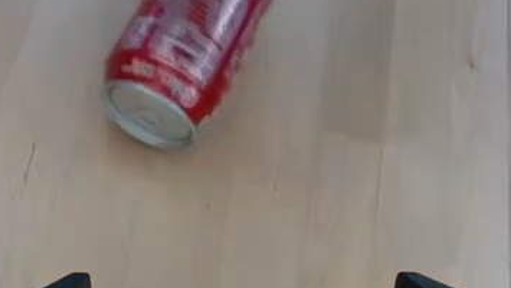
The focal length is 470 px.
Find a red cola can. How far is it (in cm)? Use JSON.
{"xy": [187, 35], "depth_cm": 22.3}
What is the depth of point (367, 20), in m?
0.327
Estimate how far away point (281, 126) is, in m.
0.292
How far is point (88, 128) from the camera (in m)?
0.269
